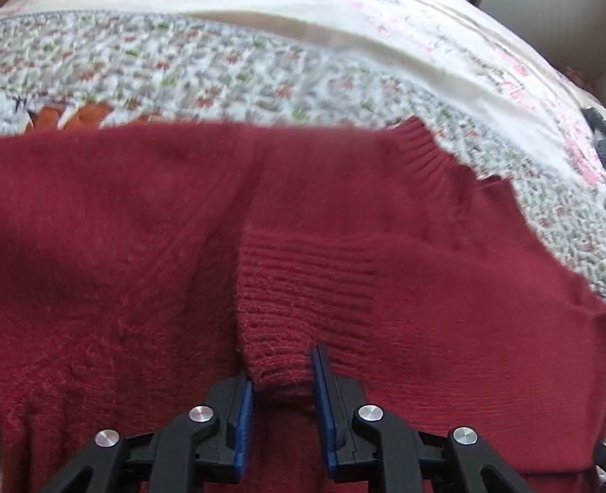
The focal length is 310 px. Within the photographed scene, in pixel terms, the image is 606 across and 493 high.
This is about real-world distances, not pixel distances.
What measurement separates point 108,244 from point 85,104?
12.3 cm

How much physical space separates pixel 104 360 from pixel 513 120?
51.2cm

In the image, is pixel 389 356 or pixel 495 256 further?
pixel 495 256

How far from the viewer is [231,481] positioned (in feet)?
0.192

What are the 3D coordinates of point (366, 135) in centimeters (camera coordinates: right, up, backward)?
(4.3, 7.4, -19.8)

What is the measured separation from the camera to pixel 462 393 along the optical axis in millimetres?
131

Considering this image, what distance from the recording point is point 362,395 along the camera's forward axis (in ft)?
0.278

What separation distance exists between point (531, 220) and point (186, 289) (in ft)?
1.049

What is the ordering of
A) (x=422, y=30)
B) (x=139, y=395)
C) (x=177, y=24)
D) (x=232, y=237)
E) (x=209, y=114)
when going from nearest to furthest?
(x=139, y=395) < (x=232, y=237) < (x=209, y=114) < (x=177, y=24) < (x=422, y=30)

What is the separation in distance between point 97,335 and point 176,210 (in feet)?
0.220

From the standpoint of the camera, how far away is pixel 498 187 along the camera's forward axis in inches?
9.29

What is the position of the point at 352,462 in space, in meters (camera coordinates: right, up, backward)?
(0.013, -0.050, -0.061)

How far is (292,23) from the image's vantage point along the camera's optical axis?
0.888 ft

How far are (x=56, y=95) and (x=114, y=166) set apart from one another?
0.350 feet

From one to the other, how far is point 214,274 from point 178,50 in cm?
21.1

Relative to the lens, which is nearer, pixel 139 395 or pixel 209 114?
pixel 139 395

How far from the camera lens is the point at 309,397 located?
10.7 centimetres

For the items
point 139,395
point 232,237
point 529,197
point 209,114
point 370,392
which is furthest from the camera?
point 529,197

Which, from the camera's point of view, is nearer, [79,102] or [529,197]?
[79,102]

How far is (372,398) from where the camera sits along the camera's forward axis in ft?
0.386

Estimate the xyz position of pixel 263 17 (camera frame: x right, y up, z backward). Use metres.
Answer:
(-0.037, 0.245, -0.265)

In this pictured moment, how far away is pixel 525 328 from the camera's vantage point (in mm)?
170

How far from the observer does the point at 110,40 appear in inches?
7.71
